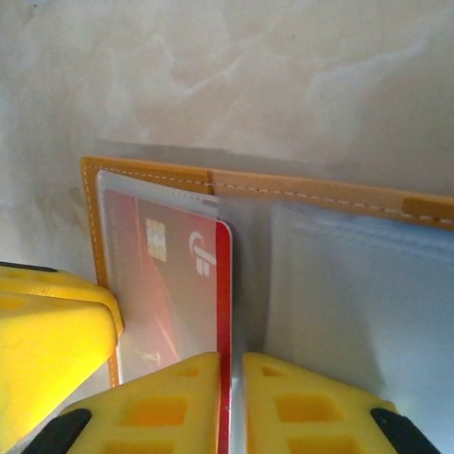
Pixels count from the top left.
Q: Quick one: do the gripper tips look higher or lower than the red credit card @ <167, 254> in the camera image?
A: lower
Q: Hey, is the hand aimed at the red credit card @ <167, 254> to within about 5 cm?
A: yes
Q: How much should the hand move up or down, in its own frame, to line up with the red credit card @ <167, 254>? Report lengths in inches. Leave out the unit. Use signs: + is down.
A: -0.8
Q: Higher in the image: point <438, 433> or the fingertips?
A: the fingertips
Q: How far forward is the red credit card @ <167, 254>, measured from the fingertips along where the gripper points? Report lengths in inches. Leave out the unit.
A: 0.9
